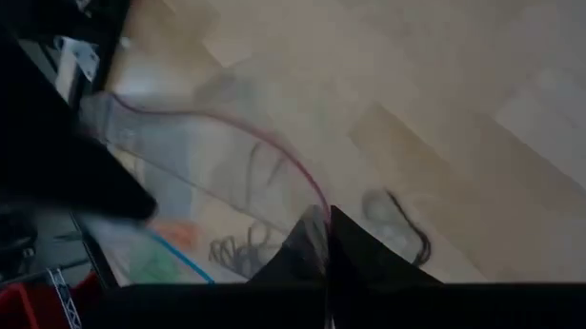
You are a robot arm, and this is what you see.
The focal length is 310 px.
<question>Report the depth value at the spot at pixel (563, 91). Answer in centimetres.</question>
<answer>Maybe 18.5 cm.</answer>
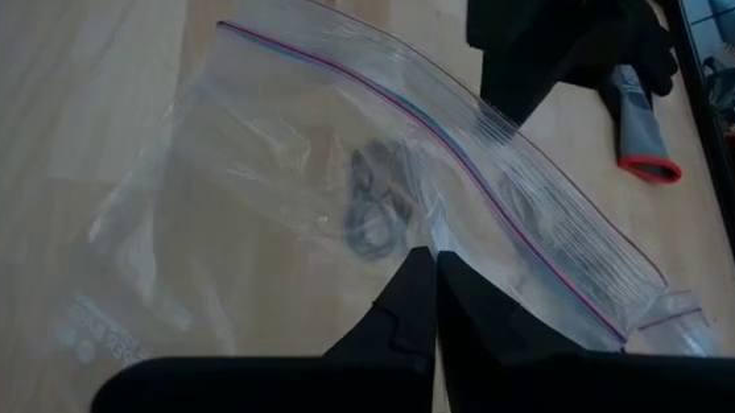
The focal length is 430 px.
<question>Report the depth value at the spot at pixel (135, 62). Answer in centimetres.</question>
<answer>Maybe 20.8 cm.</answer>
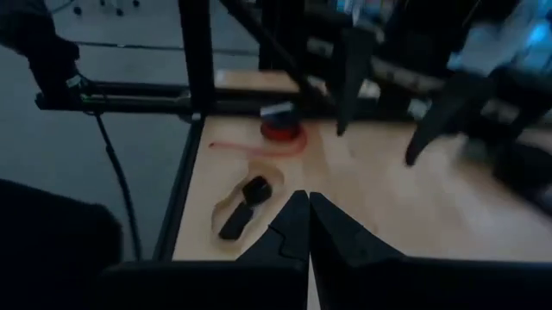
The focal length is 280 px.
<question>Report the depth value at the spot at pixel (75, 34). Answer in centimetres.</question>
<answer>Maybe 251.5 cm.</answer>
